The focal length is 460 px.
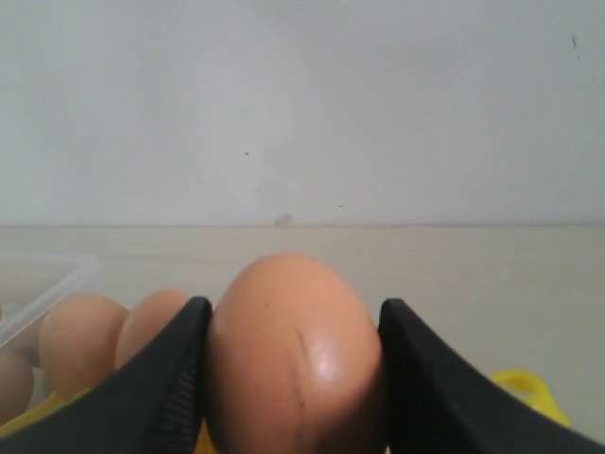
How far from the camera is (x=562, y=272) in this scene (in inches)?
9.03

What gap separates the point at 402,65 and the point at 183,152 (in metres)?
0.213

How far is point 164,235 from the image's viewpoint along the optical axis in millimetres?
455

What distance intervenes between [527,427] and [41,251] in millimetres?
571

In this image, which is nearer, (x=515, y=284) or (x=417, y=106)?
(x=515, y=284)

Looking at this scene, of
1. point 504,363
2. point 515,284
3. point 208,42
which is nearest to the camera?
point 504,363

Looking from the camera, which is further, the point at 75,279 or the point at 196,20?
the point at 196,20

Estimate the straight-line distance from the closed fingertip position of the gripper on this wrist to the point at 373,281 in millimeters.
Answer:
160

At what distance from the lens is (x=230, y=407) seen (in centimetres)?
8.5

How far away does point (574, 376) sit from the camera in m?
0.175

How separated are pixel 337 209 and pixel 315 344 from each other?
10.50 inches

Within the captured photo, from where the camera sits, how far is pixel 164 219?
474 mm

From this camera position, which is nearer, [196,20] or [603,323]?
[603,323]

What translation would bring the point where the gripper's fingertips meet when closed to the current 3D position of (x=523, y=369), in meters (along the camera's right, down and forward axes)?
(0.088, 0.032, 0.065)

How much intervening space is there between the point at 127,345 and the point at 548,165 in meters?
0.230

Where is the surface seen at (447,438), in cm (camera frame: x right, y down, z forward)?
(2.0, 3.1, 6.4)

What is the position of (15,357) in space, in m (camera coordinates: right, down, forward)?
(-0.149, 0.078, 0.245)

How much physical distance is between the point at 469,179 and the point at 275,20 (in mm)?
158

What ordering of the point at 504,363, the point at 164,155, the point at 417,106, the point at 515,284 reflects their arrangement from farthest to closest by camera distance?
the point at 164,155, the point at 417,106, the point at 515,284, the point at 504,363

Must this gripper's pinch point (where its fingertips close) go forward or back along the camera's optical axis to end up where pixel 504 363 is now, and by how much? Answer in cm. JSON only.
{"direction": "forward", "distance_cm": 7.0}

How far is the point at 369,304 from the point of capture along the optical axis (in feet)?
0.835

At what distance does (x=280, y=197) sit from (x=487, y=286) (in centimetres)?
18.3

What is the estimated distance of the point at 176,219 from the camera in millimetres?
463

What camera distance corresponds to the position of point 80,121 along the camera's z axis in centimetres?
46.1

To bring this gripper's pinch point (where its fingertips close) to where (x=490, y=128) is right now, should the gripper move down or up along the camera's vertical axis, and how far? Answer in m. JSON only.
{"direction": "up", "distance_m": 0.077}

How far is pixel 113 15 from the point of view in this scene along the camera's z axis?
36.9 cm

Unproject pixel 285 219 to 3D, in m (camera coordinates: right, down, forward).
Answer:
(-0.013, 0.010, 0.384)
